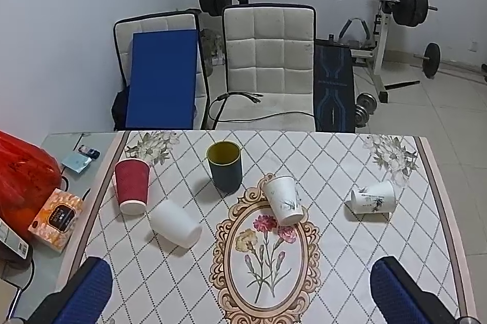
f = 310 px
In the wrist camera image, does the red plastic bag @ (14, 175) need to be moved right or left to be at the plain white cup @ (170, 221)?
Right

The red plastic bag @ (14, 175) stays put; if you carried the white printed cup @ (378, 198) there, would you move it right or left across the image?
Left

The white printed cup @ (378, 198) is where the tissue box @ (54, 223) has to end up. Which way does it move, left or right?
Right

